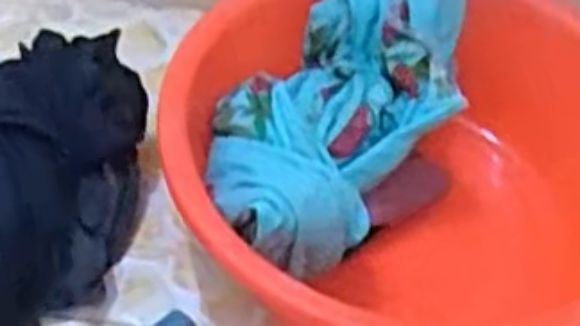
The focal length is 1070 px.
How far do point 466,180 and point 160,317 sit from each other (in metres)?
0.298

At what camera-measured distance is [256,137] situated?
825 mm

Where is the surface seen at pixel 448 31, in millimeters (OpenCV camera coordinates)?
(132, -110, 901)

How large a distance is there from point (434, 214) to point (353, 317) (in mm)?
243

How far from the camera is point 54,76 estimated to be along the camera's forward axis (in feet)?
2.788

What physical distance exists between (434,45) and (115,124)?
0.266 meters

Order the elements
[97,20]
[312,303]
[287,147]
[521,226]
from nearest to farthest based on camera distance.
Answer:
[312,303], [287,147], [521,226], [97,20]

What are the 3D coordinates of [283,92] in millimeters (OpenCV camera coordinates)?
(-5, -57, 858)

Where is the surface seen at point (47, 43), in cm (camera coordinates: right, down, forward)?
(-19.8, -9.7, 86.4)

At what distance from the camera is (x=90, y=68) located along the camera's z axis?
34.23 inches

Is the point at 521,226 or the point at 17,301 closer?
the point at 17,301

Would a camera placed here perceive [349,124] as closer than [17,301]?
No

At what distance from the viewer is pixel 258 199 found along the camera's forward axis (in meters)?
0.744

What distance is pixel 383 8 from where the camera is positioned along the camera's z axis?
897 millimetres

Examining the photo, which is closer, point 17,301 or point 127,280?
point 17,301

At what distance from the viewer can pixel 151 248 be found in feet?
2.893

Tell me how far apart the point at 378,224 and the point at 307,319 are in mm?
194

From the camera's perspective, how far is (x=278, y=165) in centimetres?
77.9

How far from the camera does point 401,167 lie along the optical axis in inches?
35.99

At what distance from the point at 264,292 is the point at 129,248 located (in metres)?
0.177

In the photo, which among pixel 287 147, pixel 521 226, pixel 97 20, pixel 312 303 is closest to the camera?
pixel 312 303

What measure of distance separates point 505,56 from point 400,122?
134mm

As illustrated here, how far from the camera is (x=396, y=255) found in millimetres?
909
